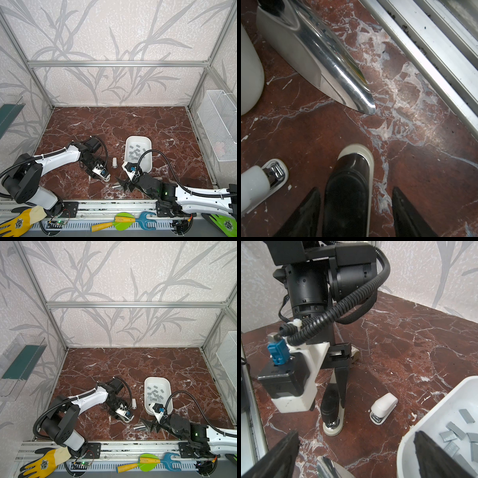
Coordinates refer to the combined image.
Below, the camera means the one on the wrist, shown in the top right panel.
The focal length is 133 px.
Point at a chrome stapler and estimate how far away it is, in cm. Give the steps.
Location: (320, 51)
Edge pixels: (298, 72), (337, 37)
Span in pixels = √((337 − 298)² + (72 − 37)²) = 52 px
Actual span ≈ 5.7 cm
Distance from the camera = focal length × actual span / span in pixels = 133 × 5.7 / 52 = 14.6 cm
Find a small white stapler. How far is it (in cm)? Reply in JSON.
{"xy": [249, 188], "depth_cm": 10.7}
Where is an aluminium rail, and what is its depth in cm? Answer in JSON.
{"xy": [454, 71], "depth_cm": 13.7}
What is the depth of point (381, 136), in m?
0.14
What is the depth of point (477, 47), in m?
0.14
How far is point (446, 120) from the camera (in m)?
0.13
